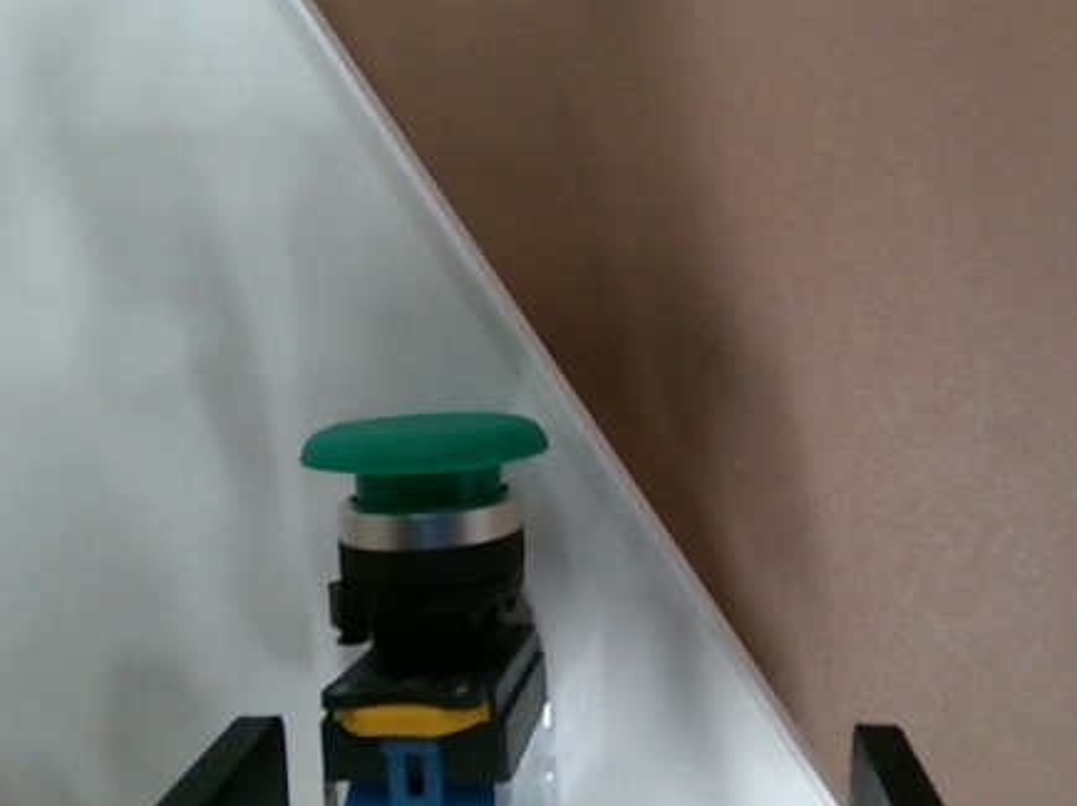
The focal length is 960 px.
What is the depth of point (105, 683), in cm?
19.8
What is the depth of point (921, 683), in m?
0.25
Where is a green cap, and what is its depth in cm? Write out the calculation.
Location: (413, 462)
Edge pixels: (311, 468), (520, 459)
Size in the image = √((520 − 311)² + (468 − 459)²) = 209 px
Real size ≈ 3.3 cm
Depth = focal length × real size ÷ size in the image = 960 × 3.3 ÷ 209 = 15.2 cm
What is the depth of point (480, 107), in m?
0.24
